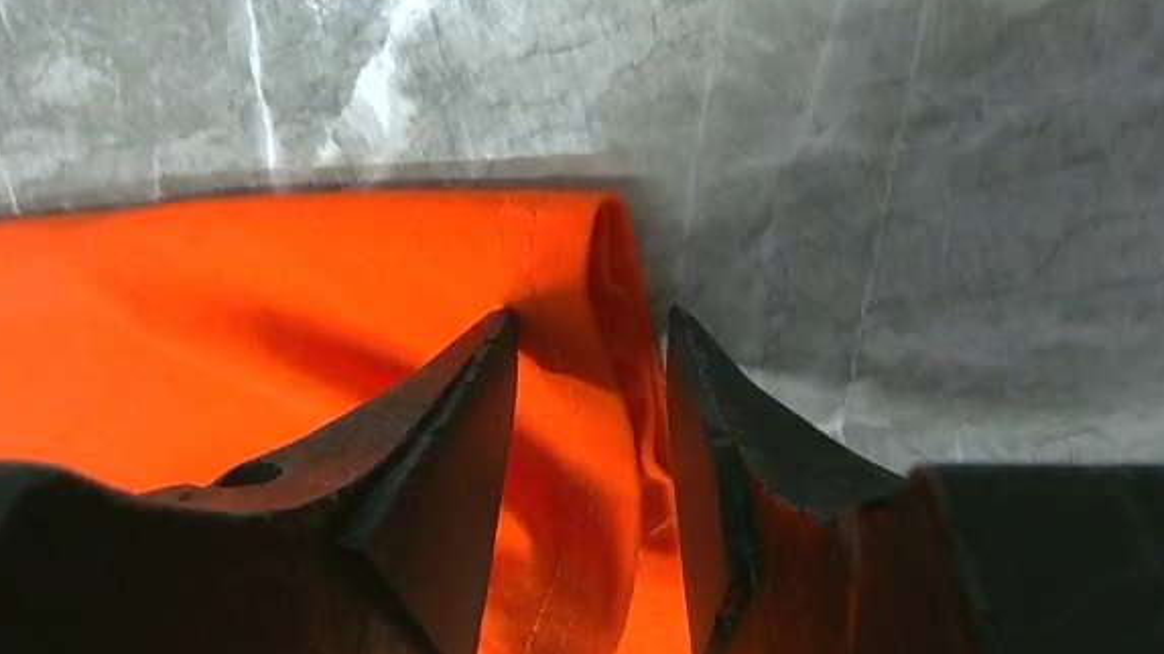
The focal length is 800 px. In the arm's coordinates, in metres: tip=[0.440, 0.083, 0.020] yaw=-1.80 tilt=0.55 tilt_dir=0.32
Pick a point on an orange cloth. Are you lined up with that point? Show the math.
Orange cloth: pixel (143, 348)
Where the gripper would land: (588, 330)
Gap right in the image ≈ -0.105 m
Gap up in the image ≈ -0.019 m
Image right, in the arm's axes = (cos(yaw), sin(yaw)) = (cos(-1.80), sin(-1.80)) = (-0.227, -0.974)
Image up, in the arm's axes = (-sin(yaw), cos(yaw)) = (0.974, -0.227)
Move = gap right * image right + gap up * image up = -0.105 * (-0.227, -0.974) + (-0.019) * (0.974, -0.227) = (0.005, 0.107) m
Goal = tip + move = (0.440, 0.083) + (0.005, 0.107) = (0.445, 0.190) m
Distance to move = sqrt(0.005^2 + 0.107^2) = 0.107 m
Lined up (within 0.02 m)? 0.107 >= 0.02, so no
